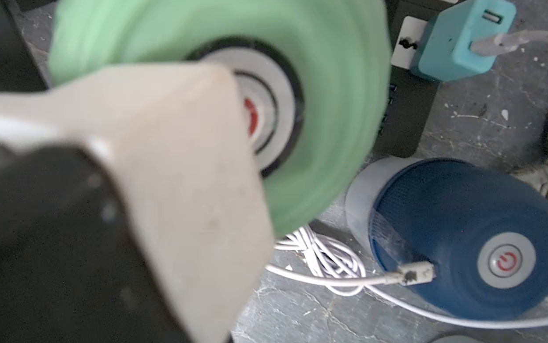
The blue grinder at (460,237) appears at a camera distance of 18 cm.
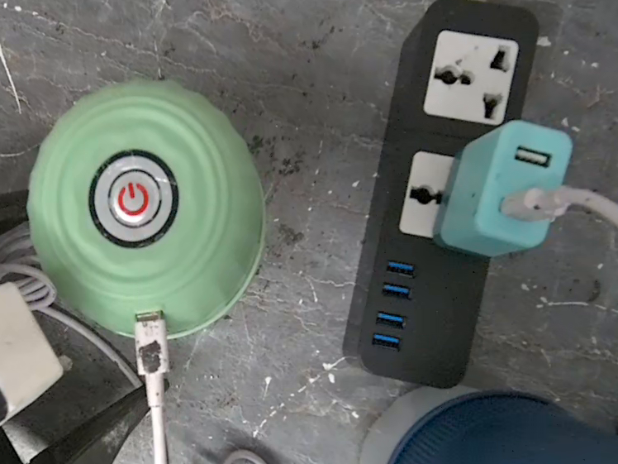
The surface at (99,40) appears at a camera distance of 29 cm.
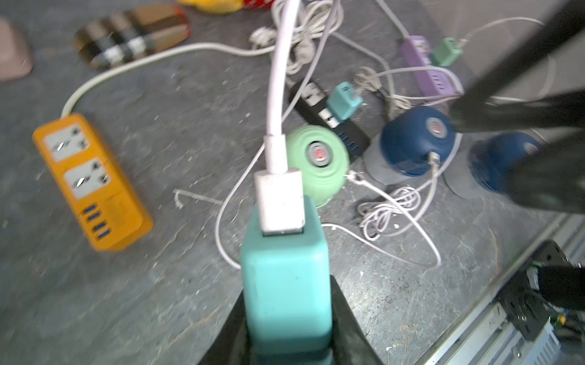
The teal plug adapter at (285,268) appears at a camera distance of 6 cm.
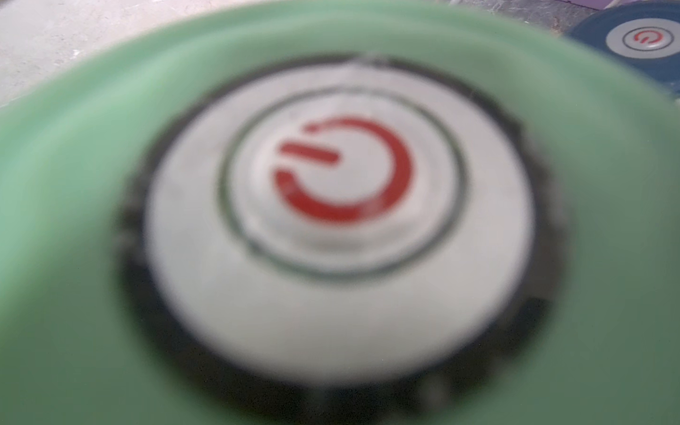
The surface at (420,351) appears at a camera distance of 6 cm.
